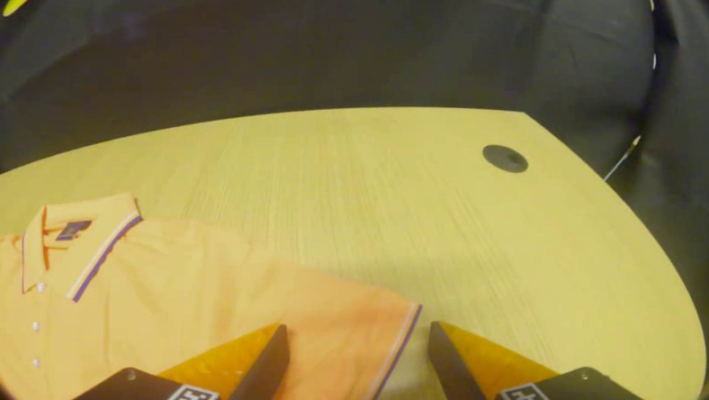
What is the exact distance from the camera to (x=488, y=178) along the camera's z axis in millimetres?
234

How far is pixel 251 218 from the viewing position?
0.628ft

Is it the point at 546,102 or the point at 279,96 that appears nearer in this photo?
the point at 279,96

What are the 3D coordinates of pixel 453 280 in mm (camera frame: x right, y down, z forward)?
(58, 53, 156)

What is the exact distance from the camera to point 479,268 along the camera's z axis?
6.39 inches

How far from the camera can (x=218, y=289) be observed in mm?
146

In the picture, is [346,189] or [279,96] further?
[279,96]

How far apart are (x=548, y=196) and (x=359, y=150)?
0.182 meters

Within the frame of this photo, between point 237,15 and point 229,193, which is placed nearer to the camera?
point 229,193

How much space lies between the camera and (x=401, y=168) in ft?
0.793

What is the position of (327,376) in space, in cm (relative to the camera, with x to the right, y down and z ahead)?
(-1.4, 9.6, 11.4)

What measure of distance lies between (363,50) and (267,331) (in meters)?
0.331

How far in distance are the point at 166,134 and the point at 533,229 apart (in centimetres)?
39.9

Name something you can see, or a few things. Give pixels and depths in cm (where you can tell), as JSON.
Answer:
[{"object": "black cloth wall", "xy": [320, 28], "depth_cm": 27.2}, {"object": "orange polo shirt", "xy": [176, 299], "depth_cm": 13.6}, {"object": "striped collar", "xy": [78, 240]}, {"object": "wooden table", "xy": [365, 180], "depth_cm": 22.7}]

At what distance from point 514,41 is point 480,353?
426mm

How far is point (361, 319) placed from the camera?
0.457 ft

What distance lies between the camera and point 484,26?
28.6 centimetres

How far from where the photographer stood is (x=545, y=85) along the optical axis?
1.135ft
